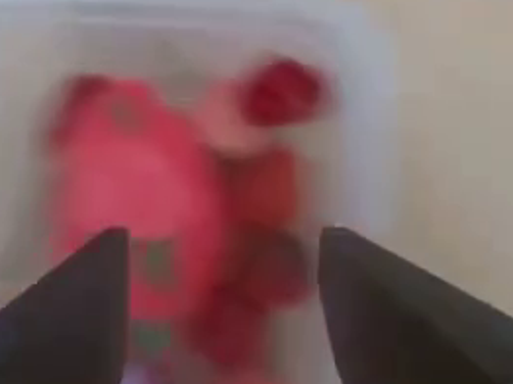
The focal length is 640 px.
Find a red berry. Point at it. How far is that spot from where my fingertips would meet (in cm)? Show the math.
Where the fingertips would meet: at (233, 246), depth ~ 10.9 cm
Red berry: at (284, 89), depth ~ 15.7 cm
Ahead = object depth - fingertip depth = 15.7 - 10.9 = 4.8 cm
Right of the fingertips ~ 1.7 cm
Down from the fingertips ~ -3.1 cm
Straight-line distance = sqrt(ahead**2 + right**2 + down**2) = sqrt(4.8**2 + 1.7**2 + (-3.1)**2) = 6.0 cm
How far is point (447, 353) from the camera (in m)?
0.07
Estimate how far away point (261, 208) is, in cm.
15.8
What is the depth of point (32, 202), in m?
0.21
